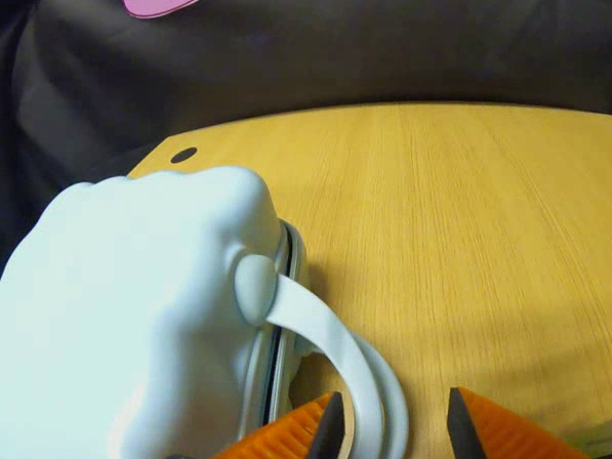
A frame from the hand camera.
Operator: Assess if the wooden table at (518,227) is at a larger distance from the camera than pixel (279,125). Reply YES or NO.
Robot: NO
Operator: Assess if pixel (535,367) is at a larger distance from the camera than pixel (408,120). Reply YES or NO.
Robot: NO
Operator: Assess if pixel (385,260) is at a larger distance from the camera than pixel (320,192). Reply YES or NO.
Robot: NO
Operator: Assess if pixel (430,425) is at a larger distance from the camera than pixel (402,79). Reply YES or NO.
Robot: NO
